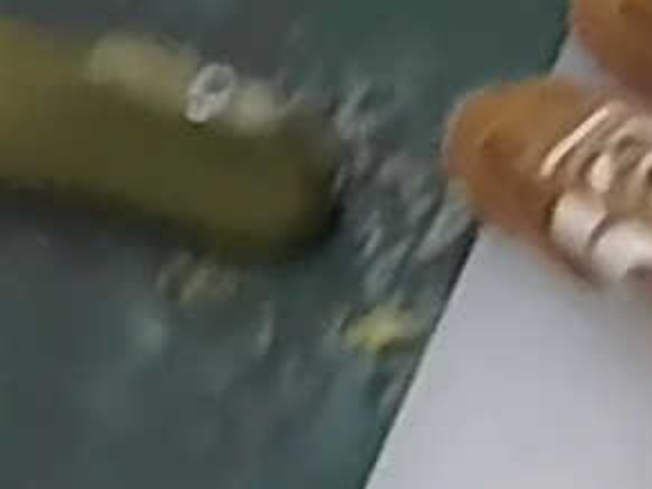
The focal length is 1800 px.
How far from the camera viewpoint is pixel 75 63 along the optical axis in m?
0.707

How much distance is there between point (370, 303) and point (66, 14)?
216mm

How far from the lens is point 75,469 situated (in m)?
0.702

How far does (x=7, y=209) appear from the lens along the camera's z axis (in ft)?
2.501

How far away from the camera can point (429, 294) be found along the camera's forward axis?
70.9cm

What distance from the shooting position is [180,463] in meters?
0.704

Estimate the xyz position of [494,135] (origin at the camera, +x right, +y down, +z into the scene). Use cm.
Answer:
(6.2, -4.0, 66.7)

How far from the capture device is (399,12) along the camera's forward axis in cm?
82.5

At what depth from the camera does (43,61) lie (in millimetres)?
707

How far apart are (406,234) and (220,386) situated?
0.096m

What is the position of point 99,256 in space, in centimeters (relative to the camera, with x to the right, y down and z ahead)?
(-9.2, 0.5, 74.6)

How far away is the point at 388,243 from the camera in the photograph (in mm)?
727

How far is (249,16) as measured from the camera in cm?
83.5

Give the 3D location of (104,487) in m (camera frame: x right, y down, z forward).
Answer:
(-0.084, 0.093, 0.699)
